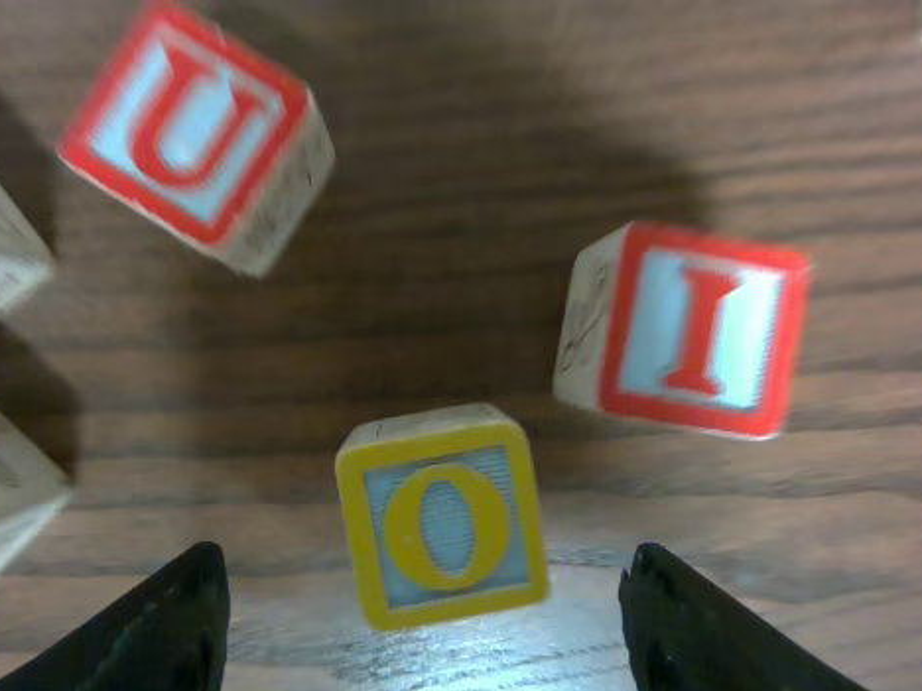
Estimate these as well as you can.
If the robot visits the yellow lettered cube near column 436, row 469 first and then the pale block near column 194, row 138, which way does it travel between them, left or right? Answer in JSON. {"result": "left"}
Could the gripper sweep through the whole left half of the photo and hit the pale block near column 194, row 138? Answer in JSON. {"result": "yes"}
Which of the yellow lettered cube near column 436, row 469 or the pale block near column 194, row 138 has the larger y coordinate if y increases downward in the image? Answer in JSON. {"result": "the yellow lettered cube"}
